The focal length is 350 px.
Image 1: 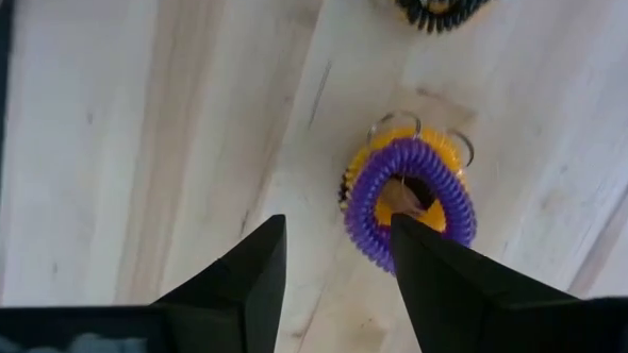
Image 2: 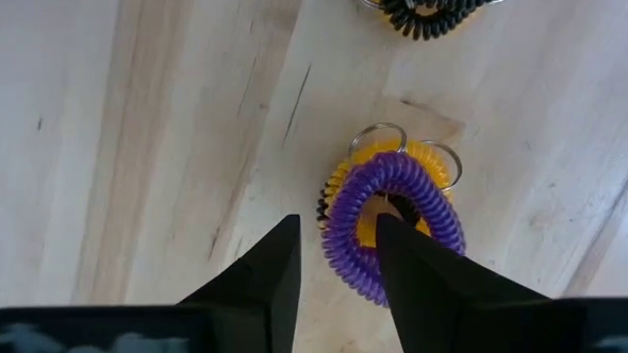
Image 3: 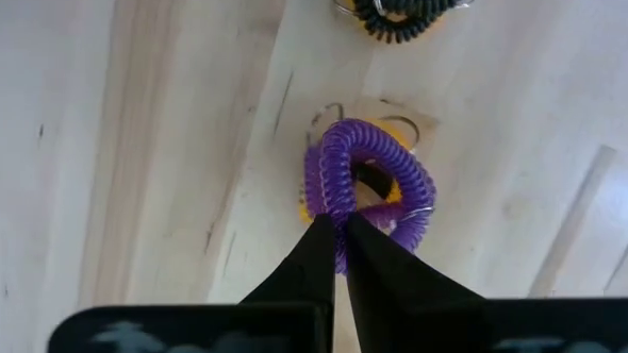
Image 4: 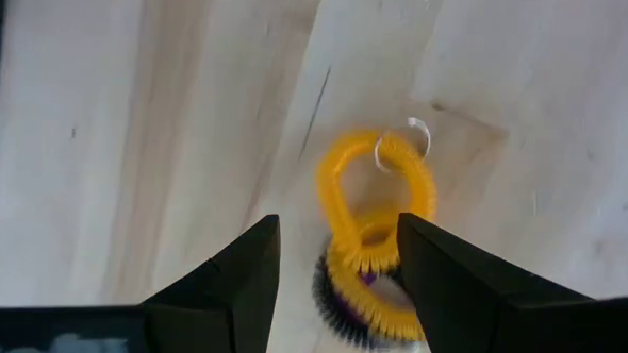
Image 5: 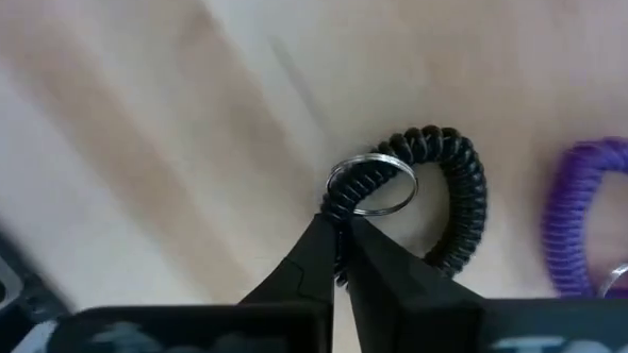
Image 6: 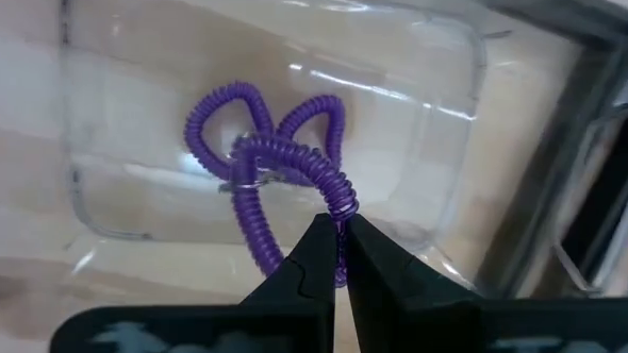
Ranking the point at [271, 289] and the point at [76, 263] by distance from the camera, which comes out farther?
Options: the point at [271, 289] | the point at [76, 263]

the point at [76, 263]

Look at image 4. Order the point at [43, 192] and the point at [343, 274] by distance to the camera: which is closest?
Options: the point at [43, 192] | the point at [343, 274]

the point at [343, 274]

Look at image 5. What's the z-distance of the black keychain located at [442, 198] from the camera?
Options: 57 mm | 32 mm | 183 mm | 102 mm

102 mm

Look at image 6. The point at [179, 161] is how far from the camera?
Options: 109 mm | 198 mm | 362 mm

198 mm

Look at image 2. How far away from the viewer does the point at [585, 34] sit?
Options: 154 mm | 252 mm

154 mm

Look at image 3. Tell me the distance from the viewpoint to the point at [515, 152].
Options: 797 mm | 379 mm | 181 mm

181 mm

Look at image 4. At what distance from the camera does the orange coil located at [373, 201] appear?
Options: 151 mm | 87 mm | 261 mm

151 mm

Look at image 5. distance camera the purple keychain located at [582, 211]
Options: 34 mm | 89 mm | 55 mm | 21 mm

89 mm

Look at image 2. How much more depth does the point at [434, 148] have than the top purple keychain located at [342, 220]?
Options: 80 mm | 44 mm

44 mm

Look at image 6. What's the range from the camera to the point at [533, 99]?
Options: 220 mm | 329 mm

220 mm

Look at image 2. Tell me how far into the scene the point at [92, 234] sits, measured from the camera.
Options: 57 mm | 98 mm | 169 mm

169 mm

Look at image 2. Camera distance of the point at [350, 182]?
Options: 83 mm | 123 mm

123 mm

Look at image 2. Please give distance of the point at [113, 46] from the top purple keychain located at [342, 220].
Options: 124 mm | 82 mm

124 mm

